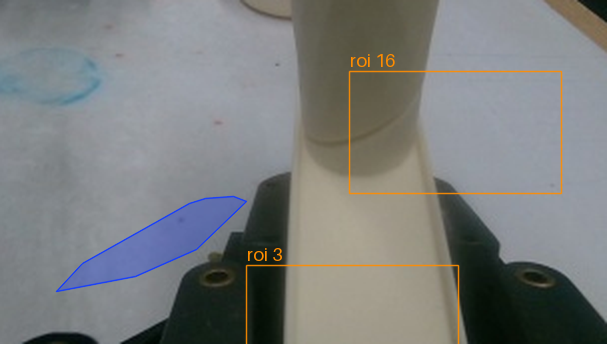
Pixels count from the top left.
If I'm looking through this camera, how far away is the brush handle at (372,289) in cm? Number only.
7.4
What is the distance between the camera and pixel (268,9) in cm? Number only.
28.6
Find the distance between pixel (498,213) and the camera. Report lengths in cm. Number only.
19.9
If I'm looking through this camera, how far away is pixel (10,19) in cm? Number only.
24.2
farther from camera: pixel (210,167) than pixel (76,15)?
Nope
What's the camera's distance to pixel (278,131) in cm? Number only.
21.4
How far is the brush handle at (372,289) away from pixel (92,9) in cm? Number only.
25.9
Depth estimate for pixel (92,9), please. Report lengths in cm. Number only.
26.2
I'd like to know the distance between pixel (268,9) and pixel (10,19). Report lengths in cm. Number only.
14.4
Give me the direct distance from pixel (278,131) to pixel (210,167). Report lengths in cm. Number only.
4.1
